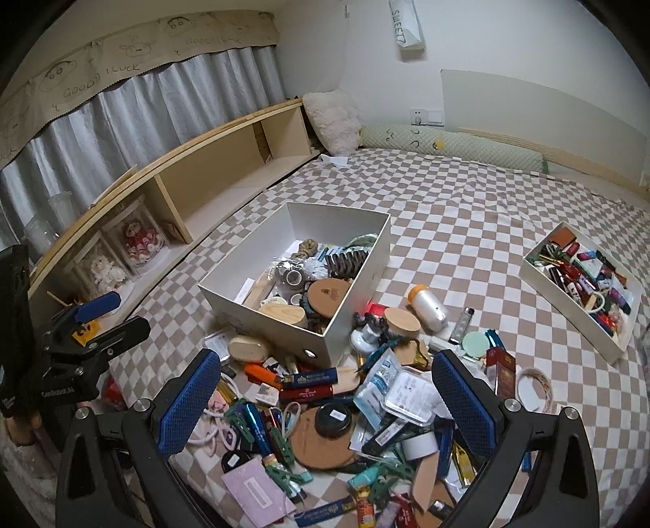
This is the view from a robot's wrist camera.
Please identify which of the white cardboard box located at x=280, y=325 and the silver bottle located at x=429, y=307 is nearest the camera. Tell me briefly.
It looks like the white cardboard box is nearer.
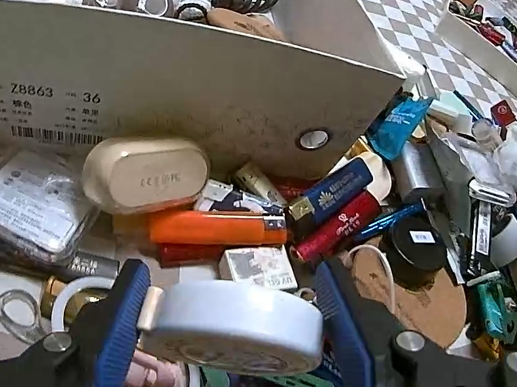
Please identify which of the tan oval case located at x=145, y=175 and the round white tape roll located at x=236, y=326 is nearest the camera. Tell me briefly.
It looks like the round white tape roll is nearer.
